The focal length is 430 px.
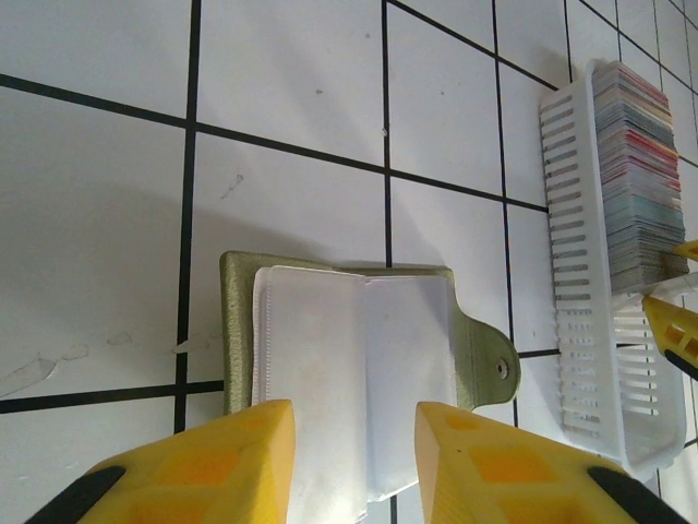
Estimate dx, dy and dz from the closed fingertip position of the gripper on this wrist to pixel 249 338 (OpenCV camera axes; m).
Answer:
(-0.037, -0.007, 0.061)

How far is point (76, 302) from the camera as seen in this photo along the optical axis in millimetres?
139

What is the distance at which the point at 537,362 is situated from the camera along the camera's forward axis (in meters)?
0.283

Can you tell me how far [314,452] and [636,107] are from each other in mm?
290

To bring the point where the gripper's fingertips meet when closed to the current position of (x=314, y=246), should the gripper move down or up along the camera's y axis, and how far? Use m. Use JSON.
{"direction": "up", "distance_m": 0.042}

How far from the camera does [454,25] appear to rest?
0.880 feet

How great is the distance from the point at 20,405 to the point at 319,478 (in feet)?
0.344

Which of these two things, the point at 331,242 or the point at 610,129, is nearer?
the point at 331,242

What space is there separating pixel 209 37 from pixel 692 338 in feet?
1.016

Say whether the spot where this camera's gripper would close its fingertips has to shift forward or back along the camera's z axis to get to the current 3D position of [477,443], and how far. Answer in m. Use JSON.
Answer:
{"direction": "back", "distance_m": 0.023}

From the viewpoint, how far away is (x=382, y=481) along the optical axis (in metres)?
0.188

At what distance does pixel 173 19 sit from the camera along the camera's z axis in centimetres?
16.7

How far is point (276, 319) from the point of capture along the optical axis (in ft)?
0.535

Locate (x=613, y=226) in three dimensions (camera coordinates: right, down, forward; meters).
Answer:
(0.165, -0.024, 0.265)

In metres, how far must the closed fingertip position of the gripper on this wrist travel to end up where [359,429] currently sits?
0.094

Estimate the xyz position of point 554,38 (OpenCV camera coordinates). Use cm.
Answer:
(16.6, -18.0, 34.1)

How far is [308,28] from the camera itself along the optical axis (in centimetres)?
20.3

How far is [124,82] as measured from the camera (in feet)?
0.507

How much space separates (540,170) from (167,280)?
265 mm

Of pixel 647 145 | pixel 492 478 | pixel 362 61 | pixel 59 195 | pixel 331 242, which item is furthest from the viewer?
pixel 647 145

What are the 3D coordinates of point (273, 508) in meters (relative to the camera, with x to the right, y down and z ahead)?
(-0.012, 0.040, 0.071)

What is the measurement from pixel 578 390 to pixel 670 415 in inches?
3.73

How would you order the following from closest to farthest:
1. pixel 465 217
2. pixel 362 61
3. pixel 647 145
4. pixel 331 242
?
pixel 331 242
pixel 362 61
pixel 465 217
pixel 647 145

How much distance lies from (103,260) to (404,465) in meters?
0.153

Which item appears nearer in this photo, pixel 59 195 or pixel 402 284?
pixel 59 195

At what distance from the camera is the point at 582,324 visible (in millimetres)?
277

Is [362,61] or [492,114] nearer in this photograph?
[362,61]
